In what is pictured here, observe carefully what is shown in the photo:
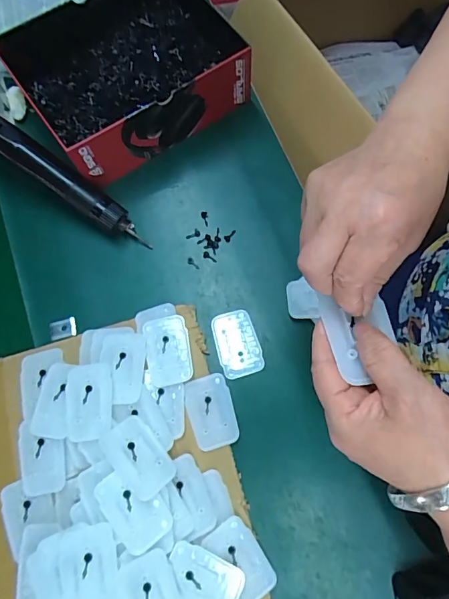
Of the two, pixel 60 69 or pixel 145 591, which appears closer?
pixel 145 591

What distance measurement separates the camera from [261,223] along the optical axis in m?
0.52

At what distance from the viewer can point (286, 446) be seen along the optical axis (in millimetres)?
454

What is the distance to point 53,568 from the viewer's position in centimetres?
39.4

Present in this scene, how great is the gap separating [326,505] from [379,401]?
253 mm

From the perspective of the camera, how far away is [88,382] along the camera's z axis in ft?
1.44

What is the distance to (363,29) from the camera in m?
0.82

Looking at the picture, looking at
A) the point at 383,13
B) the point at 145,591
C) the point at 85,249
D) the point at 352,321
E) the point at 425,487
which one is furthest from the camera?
the point at 383,13

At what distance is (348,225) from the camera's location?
0.22 meters

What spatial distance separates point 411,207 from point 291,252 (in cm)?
28.5

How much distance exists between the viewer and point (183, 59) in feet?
1.85

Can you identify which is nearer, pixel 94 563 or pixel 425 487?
pixel 425 487

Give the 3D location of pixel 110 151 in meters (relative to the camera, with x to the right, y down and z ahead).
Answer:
(-0.129, -0.169, 0.486)

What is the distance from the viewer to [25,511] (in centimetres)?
43.5

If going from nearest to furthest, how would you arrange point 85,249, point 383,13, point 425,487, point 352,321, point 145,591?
1. point 425,487
2. point 352,321
3. point 145,591
4. point 85,249
5. point 383,13

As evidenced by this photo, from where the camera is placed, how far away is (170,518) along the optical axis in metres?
0.41

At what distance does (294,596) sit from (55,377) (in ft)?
1.01

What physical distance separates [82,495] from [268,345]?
227 millimetres

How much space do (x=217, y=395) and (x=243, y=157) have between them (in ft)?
0.97

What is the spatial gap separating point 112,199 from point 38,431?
263mm

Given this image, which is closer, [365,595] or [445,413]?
[445,413]

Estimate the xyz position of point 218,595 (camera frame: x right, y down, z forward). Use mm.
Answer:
(-4, 260, 404)

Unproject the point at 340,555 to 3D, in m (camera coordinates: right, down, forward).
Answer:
(0.111, 0.243, 0.424)
